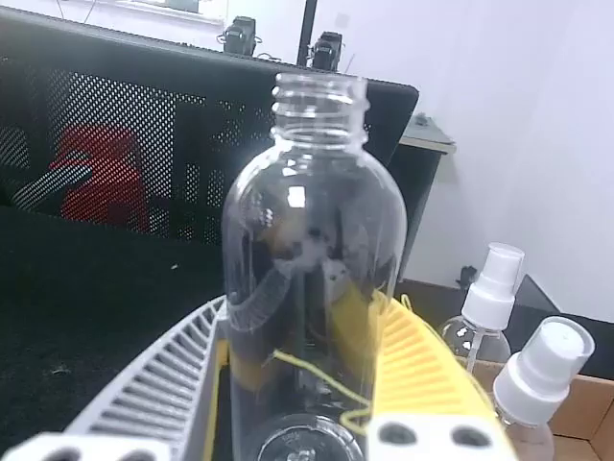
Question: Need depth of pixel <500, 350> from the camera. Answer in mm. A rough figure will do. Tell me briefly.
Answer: About 217 mm.

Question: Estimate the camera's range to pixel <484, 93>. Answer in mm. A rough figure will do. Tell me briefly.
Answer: That's 1479 mm.

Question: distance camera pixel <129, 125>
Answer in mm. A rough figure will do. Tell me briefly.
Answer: 402 mm, roughly.

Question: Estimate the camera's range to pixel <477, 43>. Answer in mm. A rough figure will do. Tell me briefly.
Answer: Looks like 1438 mm.

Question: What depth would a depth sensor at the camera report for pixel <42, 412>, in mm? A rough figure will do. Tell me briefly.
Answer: It's 252 mm away.

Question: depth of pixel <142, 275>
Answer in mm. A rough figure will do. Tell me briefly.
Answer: Maybe 399 mm.

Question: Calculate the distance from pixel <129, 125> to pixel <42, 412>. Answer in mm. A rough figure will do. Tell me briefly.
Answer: It's about 250 mm.

